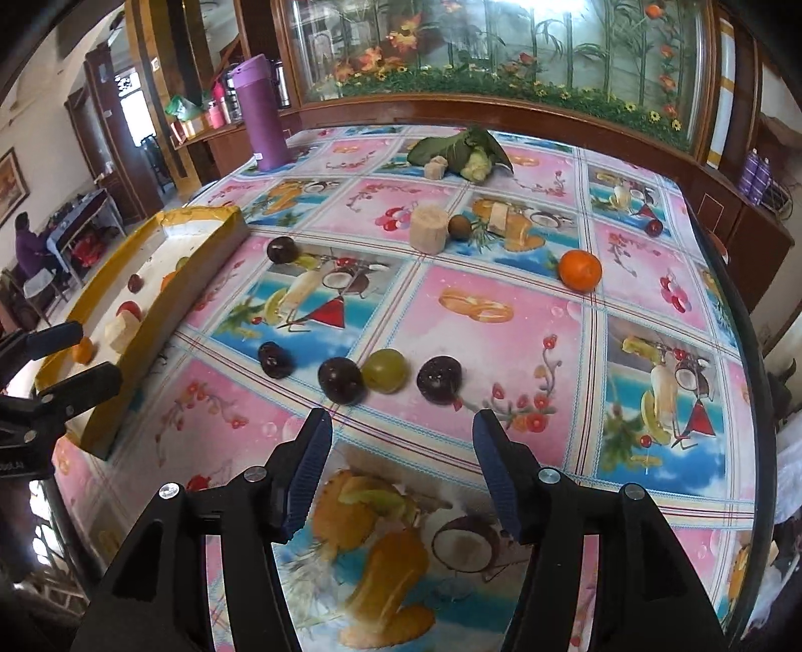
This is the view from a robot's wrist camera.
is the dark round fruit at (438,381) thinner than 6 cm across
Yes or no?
Yes.
